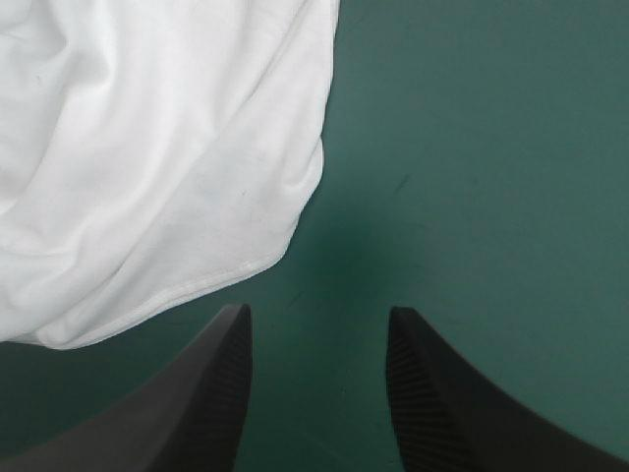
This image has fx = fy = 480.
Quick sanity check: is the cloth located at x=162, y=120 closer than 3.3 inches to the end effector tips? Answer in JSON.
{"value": false}
